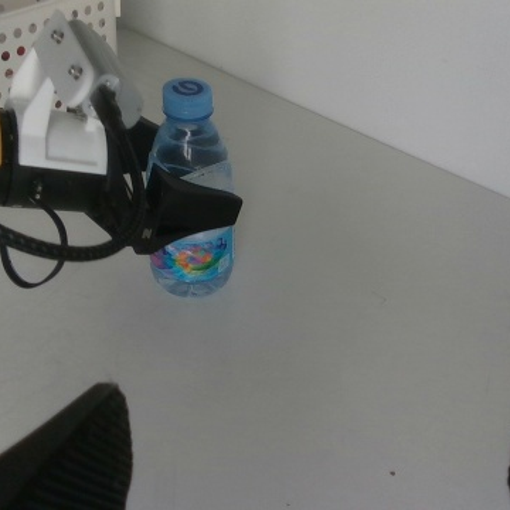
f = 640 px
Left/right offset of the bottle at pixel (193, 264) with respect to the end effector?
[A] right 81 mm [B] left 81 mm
[B]
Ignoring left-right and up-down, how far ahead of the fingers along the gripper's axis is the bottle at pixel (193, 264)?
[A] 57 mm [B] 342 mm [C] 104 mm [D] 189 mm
[B]
